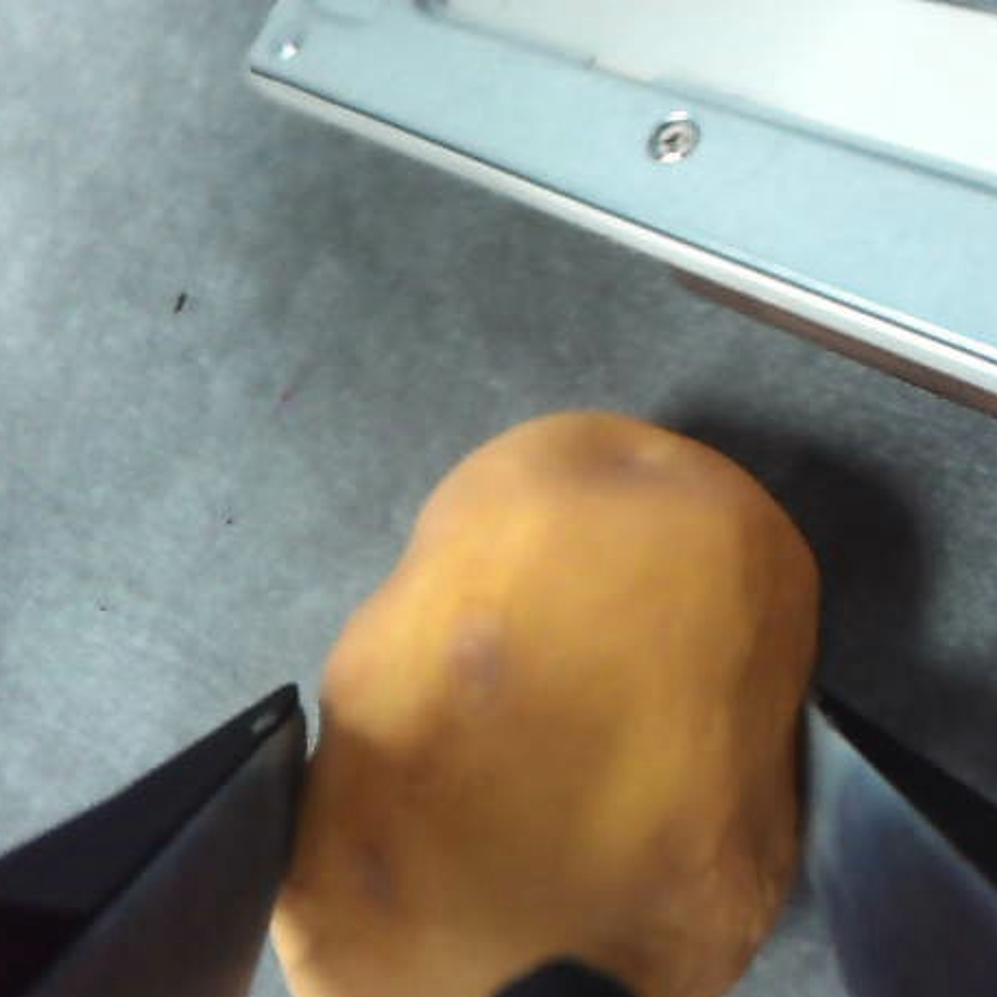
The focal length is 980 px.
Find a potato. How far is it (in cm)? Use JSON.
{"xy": [574, 657], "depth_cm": 10.9}
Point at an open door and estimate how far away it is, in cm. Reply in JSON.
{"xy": [814, 197], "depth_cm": 11.7}
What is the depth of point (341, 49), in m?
0.160
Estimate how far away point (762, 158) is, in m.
0.121
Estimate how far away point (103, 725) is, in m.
0.213
